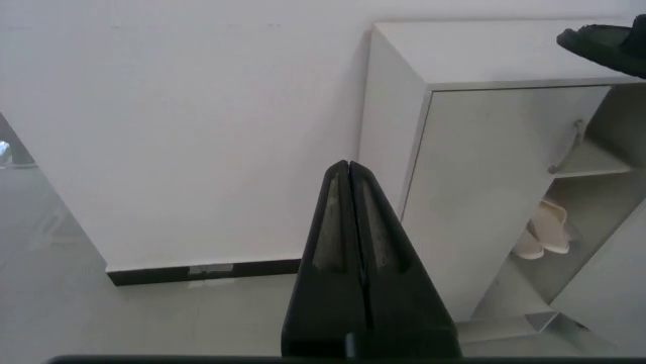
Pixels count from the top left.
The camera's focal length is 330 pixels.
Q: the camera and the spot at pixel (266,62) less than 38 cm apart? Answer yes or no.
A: no
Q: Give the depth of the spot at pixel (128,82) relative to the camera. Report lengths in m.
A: approximately 0.593 m
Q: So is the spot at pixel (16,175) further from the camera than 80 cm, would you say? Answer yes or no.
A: yes
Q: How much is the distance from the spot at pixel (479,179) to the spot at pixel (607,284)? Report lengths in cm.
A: approximately 49.5 cm
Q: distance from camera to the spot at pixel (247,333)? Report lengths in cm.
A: approximately 86.2 cm
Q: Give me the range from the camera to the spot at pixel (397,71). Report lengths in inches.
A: approximately 19.0 in
